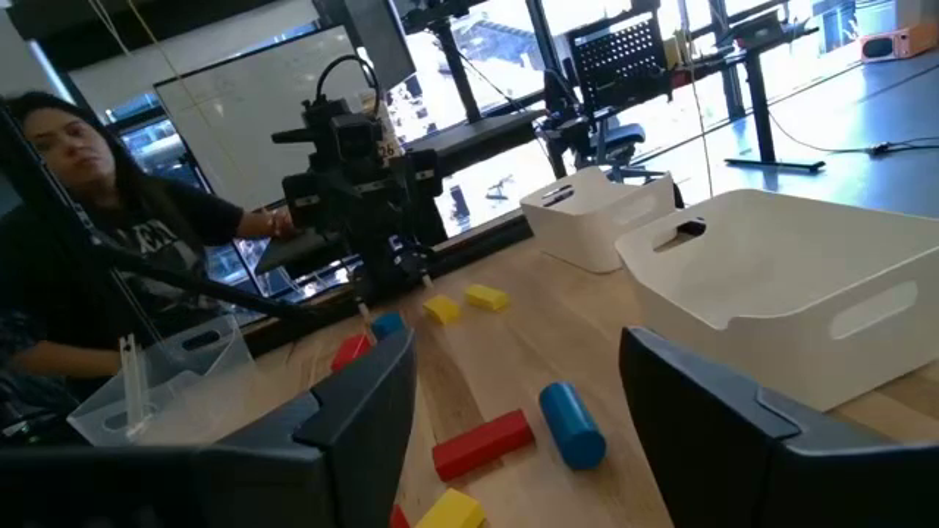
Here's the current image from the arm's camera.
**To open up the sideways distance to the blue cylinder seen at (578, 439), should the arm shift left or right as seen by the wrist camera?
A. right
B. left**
B. left

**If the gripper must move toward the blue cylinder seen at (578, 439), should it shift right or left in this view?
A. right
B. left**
A. right

